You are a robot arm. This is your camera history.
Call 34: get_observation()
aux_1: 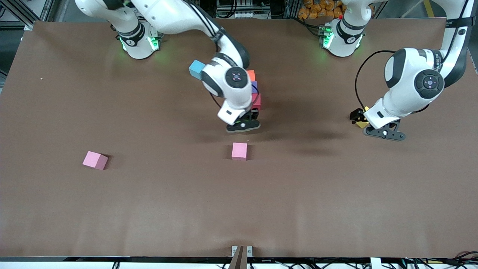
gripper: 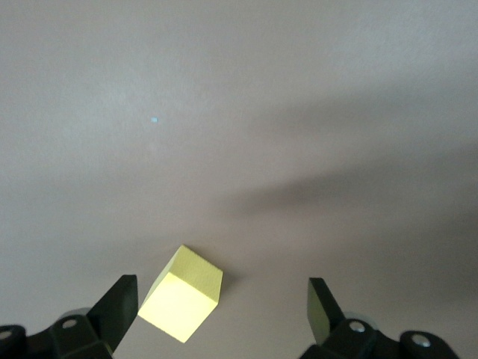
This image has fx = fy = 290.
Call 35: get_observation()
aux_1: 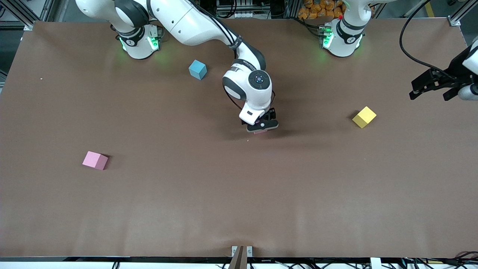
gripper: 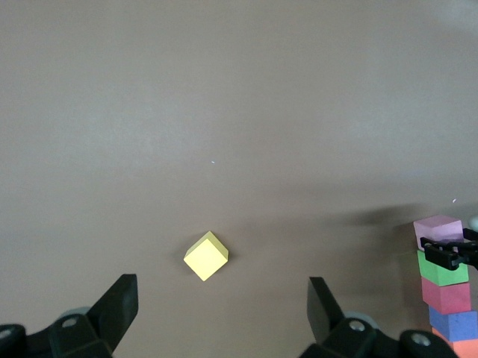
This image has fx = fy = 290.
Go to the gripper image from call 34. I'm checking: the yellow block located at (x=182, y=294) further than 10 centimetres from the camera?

yes

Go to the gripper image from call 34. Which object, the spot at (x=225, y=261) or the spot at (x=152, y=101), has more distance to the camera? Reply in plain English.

The spot at (x=225, y=261) is the more distant one.

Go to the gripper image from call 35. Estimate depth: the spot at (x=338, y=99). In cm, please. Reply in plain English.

The spot at (x=338, y=99) sits about 59.6 centimetres away.

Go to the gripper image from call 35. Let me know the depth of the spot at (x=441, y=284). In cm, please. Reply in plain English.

Roughly 57.5 centimetres from the viewpoint.

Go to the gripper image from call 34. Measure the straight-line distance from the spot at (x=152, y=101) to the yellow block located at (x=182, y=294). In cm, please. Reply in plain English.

Close to 19.9 centimetres.

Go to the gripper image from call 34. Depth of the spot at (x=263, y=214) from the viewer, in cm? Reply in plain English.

It's 32.9 centimetres away.

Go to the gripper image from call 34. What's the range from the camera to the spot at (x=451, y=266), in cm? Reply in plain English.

It's roughly 33.9 centimetres from the lens.

